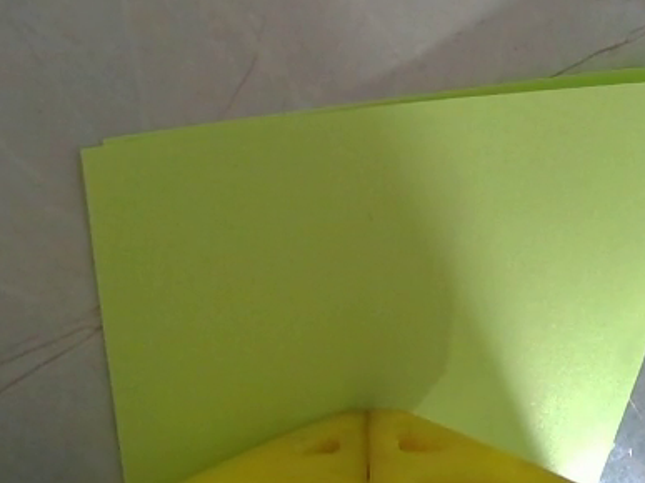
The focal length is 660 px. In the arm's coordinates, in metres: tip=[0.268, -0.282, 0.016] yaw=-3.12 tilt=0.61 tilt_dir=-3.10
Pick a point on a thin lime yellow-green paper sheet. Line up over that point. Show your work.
Thin lime yellow-green paper sheet: pixel (404, 248)
Going straight down, the gripper lands at: (362, 442)
Error right in the picture ~ 0.005 m
Error up in the picture ~ 0.031 m
Picture right, in the arm's axes = (cos(yaw), sin(yaw)) = (cos(-3.12), sin(-3.12)) = (-1.000, -0.022)
Picture up, in the arm's axes = (-sin(yaw), cos(yaw)) = (0.022, -1.000)
Move = error right * picture right + error up * picture up = 0.005 * (-1.000, -0.022) + 0.031 * (0.022, -1.000) = (-0.004, -0.031) m
Target = tip + move = (0.268, -0.282) + (-0.004, -0.031) = (0.264, -0.313) m
Distance to move = sqrt((-0.004)**2 + (-0.031)**2) = 0.031 m
Lined up before moving (within 0.02 m)? 0.031 >= 0.02, so no
